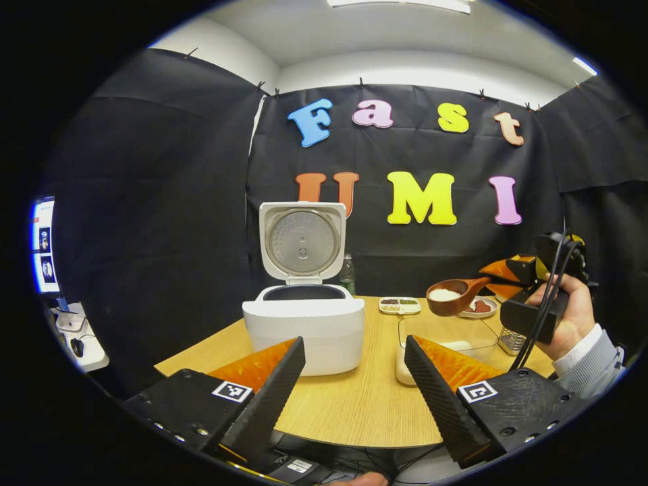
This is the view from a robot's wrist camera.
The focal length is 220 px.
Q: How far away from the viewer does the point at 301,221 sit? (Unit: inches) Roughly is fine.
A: about 22 in
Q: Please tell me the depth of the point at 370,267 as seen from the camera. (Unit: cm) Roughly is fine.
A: about 95 cm
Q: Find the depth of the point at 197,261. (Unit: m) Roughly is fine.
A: about 0.83 m
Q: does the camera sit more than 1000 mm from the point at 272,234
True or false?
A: false
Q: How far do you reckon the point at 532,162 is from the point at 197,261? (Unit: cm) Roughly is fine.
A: about 175 cm
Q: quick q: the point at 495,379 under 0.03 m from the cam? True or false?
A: false
